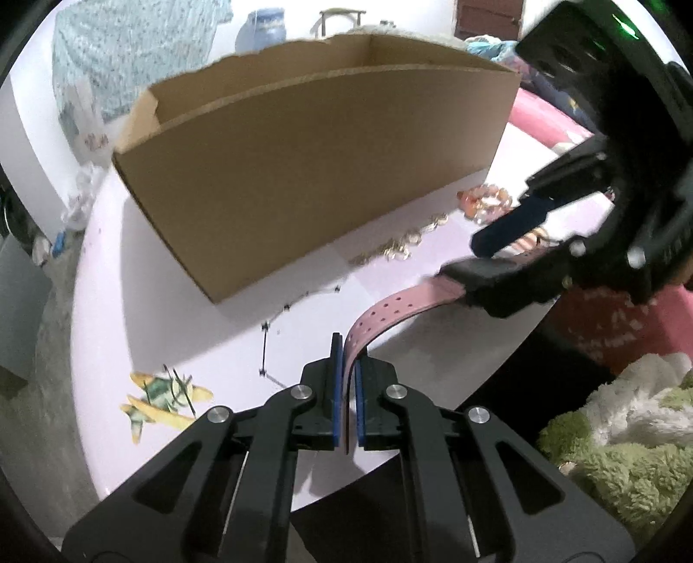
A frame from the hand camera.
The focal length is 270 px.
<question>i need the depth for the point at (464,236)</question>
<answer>18.8 cm</answer>
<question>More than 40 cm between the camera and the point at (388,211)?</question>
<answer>no</answer>
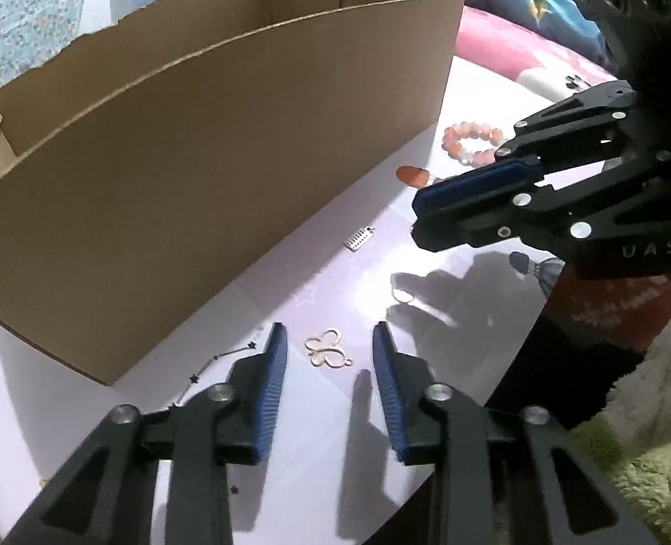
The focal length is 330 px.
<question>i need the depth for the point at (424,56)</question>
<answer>16.2 cm</answer>
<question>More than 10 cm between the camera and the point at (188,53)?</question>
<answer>yes</answer>
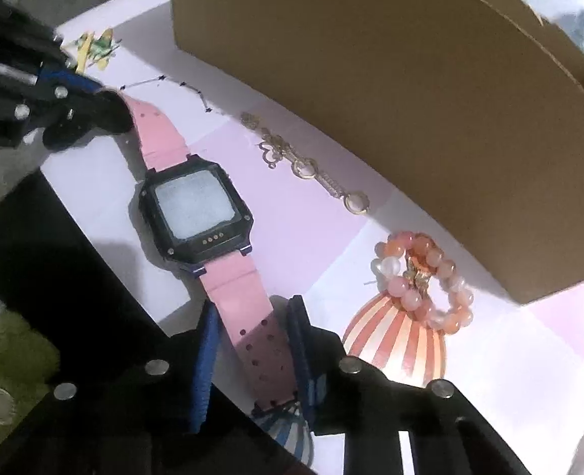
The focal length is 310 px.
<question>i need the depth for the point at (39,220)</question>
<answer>12.6 cm</answer>
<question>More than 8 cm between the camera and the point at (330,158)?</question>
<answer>yes</answer>
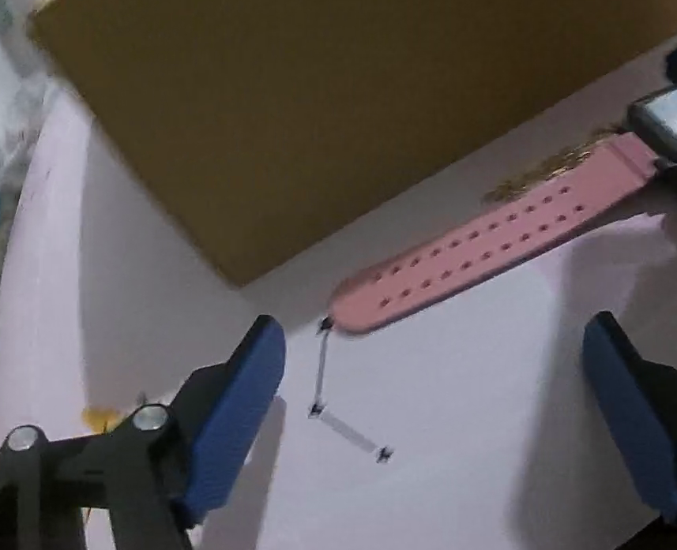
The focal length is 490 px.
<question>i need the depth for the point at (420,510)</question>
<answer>11.2 cm</answer>
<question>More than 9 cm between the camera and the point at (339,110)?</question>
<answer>yes</answer>
